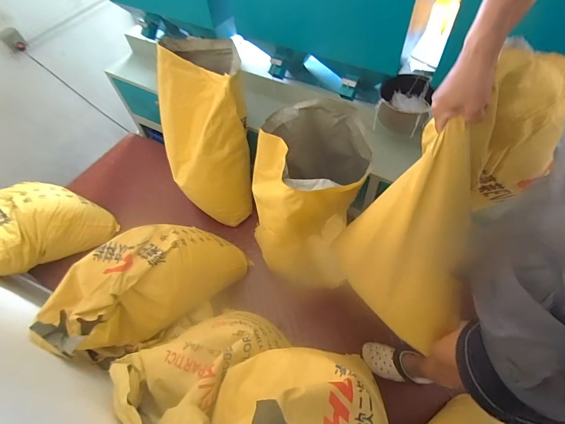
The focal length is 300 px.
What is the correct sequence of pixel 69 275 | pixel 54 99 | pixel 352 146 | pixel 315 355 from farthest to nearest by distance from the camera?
pixel 54 99 > pixel 352 146 > pixel 69 275 > pixel 315 355

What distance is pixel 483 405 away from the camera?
514 mm

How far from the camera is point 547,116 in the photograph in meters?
0.48

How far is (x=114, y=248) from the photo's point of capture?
37.45 inches

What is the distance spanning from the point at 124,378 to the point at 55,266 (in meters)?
1.06

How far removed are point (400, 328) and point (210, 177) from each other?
0.83m

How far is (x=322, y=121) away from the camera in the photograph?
0.94 metres

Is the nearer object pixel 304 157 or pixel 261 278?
pixel 304 157

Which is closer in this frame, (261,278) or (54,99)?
(261,278)

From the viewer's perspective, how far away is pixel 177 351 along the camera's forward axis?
74.8 centimetres

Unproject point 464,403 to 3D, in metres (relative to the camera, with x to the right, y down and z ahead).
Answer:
(0.553, 0.579, 0.908)

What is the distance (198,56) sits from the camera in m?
1.10

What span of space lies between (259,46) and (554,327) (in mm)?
1164

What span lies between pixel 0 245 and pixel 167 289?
657 millimetres

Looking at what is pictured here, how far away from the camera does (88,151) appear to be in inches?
69.57

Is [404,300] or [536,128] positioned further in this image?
[404,300]

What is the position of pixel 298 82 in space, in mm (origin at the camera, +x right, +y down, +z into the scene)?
(67, -532, 1243)

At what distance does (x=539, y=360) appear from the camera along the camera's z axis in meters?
0.35

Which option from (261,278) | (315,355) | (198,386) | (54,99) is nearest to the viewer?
(198,386)

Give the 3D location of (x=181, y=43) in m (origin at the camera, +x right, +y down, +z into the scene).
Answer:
(-0.345, -0.572, 1.041)

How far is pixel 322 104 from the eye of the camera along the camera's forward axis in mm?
908

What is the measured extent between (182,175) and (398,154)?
0.79m

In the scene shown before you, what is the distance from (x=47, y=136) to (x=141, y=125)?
0.46 m
